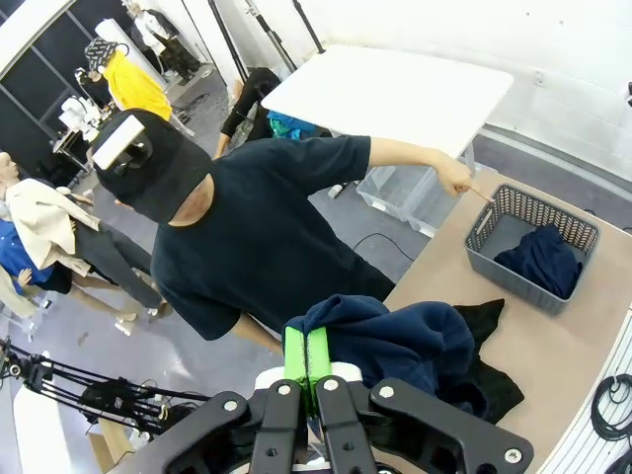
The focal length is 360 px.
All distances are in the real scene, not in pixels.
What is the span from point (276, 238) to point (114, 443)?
2.006 metres

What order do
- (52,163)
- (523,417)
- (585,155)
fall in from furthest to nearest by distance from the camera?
1. (52,163)
2. (585,155)
3. (523,417)

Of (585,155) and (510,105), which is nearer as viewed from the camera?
(585,155)

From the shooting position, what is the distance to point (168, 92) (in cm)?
527.7

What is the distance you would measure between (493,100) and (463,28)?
840 millimetres

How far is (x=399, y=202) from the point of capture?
2.192 m

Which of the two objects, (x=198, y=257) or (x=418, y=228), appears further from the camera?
(x=418, y=228)

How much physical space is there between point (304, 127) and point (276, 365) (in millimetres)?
1453

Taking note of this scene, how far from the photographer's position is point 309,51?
9.459 ft

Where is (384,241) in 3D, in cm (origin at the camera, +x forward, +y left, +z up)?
(210.3, -41.6, -1.3)

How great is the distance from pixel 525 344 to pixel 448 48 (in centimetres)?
183.7

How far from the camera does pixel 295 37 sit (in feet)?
9.295

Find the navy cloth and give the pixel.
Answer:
[395, 341]

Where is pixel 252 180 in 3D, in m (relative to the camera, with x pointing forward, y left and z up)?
(0.764, 0.137, 0.129)

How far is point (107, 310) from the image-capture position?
2.537 metres

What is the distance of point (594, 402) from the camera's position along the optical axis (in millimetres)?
648

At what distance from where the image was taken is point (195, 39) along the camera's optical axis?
14.709 ft

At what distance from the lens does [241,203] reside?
0.740m
